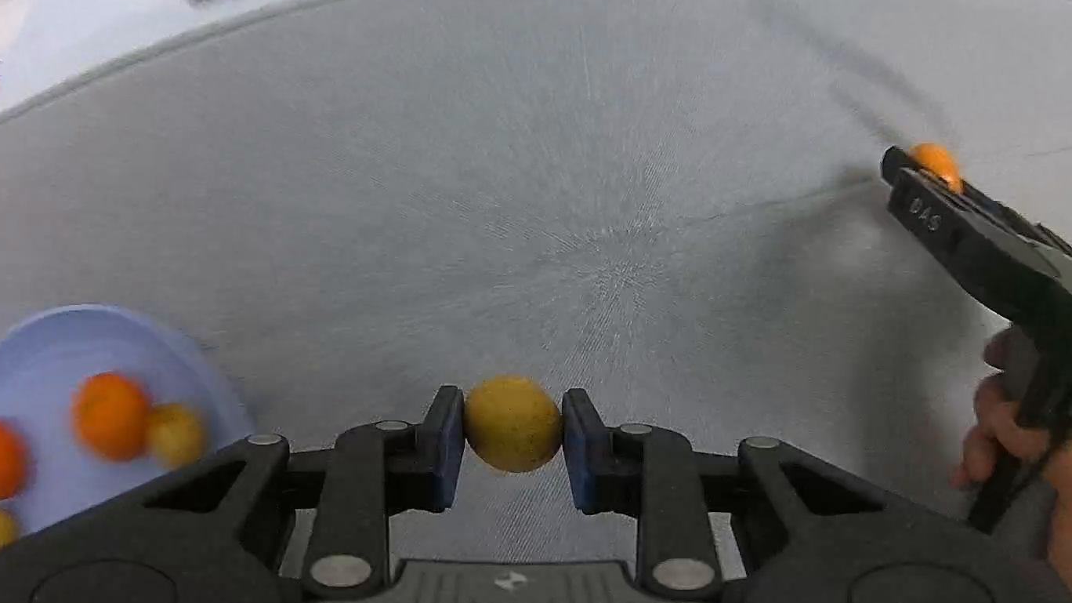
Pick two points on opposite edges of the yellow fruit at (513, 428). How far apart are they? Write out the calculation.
Actual span ≈ 2.4 cm
Opposite edges: (511, 374), (516, 474)
Span in the image = √((516 - 511)² + (474 - 374)²) = 100 px
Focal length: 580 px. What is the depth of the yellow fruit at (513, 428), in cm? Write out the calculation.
Depth = focal length · actual span / span in the image = 580 · 2.4 / 100 = 13.9 cm
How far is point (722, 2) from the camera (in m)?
0.332
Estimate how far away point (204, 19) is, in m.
0.313
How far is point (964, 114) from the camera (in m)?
0.307
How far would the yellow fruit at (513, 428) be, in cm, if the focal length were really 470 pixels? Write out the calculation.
Depth = focal length · actual span / span in the image = 470 · 2.4 / 100 = 11.3 cm
